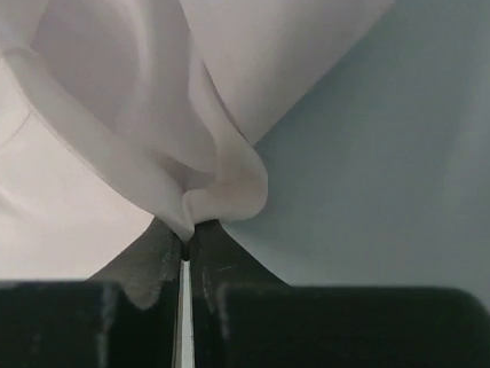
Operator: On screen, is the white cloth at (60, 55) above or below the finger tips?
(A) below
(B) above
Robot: B
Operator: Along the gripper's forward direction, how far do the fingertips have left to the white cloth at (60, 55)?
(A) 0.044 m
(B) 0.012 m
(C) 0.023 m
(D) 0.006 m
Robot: A
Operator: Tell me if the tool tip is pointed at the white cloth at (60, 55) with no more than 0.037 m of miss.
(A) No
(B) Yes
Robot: A
